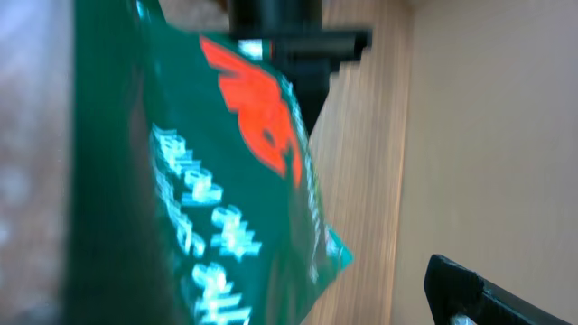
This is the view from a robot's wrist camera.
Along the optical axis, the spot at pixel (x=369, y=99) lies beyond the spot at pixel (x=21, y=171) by 32.4 cm.
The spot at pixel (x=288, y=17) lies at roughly 15.4 cm from the camera.
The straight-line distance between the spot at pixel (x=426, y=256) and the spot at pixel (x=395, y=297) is 9.3 cm.
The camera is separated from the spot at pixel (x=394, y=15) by 70.9 cm.
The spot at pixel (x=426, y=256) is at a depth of 50.2 cm.
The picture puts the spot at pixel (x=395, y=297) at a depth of 51.8 cm.
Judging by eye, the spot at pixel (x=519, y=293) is 38.1 cm from the camera.
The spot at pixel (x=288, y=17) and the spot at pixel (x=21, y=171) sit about 28.1 cm from each other.
